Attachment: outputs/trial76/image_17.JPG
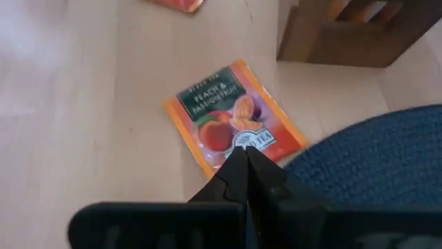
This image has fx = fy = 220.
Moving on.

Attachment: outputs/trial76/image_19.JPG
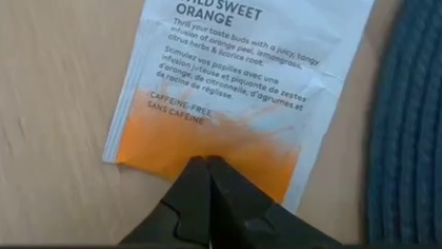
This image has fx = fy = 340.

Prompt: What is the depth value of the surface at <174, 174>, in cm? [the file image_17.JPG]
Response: 14.2

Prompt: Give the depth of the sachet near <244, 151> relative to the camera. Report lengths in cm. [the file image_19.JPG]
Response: 10.4

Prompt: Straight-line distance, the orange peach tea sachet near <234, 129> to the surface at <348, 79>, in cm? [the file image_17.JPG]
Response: 8.9

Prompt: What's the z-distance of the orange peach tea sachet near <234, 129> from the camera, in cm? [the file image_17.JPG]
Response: 14.7

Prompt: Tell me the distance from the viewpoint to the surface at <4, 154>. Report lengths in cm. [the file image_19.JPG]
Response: 10.3

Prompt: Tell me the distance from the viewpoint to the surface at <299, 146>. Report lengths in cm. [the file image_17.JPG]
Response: 14.0

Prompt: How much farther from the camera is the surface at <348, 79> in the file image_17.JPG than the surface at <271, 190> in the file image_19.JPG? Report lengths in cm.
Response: 5.2

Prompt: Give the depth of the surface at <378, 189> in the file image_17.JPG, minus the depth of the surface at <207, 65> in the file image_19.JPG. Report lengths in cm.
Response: 2.4

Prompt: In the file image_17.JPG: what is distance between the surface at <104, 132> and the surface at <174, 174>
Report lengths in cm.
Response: 5.9

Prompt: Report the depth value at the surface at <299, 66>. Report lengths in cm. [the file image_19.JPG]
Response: 10.6

